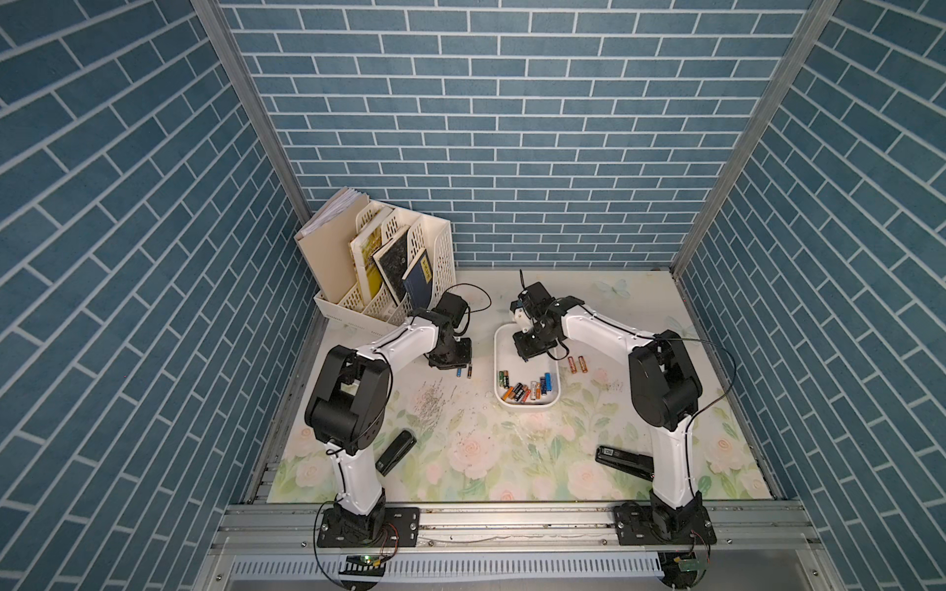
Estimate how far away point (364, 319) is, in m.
1.00
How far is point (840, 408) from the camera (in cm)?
69.2
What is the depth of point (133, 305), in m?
0.57
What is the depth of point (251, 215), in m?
0.86
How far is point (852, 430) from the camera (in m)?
0.67
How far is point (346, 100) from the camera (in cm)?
85.4
